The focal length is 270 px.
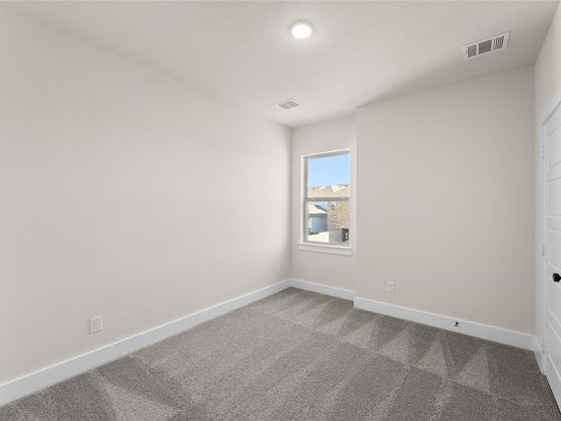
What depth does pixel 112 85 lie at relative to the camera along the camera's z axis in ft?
8.19

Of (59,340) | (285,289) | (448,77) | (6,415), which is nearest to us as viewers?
(6,415)

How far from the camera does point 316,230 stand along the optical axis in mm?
4569

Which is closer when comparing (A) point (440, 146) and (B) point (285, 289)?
(A) point (440, 146)

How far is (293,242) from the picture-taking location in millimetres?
4627

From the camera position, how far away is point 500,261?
2597mm

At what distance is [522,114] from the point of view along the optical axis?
2.48 metres

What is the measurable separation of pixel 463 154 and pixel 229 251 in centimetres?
298

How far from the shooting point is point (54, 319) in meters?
2.17

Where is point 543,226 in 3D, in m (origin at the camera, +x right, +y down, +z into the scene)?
(2.15, 0.13, 2.10)

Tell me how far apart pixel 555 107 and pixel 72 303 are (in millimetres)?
3897

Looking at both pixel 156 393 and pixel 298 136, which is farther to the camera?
pixel 298 136

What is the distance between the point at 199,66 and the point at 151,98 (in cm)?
58

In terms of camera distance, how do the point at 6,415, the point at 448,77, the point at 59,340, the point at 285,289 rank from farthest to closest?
the point at 285,289 → the point at 448,77 → the point at 59,340 → the point at 6,415

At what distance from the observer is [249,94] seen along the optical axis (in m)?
3.27

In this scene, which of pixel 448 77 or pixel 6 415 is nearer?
pixel 6 415

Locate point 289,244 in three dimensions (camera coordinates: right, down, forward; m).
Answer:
(0.16, 0.58, 4.63)

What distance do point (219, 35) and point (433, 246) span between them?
3.00 metres

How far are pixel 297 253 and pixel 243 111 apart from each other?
93.9 inches

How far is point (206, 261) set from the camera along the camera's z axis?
3.30 meters

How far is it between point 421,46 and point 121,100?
2.70 meters

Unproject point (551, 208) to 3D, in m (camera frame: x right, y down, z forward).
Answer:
(2.05, -0.01, 1.94)

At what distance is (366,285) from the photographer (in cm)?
354
